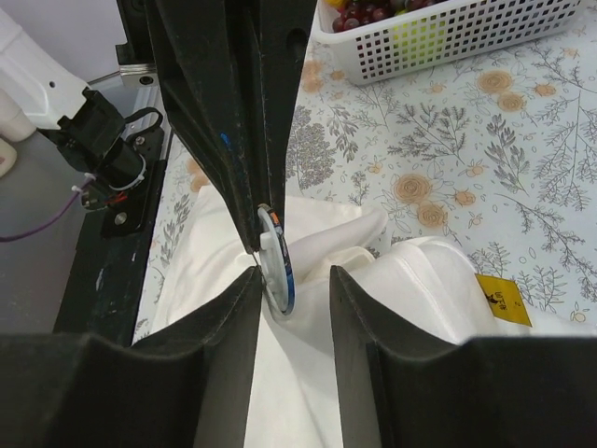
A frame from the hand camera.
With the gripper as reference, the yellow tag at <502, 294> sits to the right.
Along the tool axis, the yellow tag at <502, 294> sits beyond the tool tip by 0.049 m.
